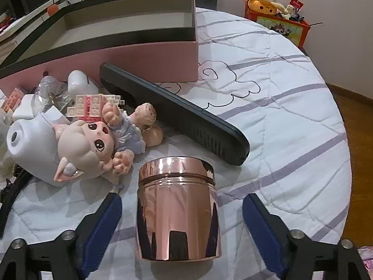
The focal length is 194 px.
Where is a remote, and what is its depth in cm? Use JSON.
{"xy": [172, 109], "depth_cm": 12.7}
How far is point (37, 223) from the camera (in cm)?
11.5
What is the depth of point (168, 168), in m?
0.097
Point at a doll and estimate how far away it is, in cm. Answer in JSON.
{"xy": [91, 145], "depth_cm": 11.0}
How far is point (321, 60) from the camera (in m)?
1.008
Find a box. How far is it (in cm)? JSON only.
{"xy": [110, 56], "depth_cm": 16.3}
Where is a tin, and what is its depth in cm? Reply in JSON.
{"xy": [179, 210], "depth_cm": 8.7}
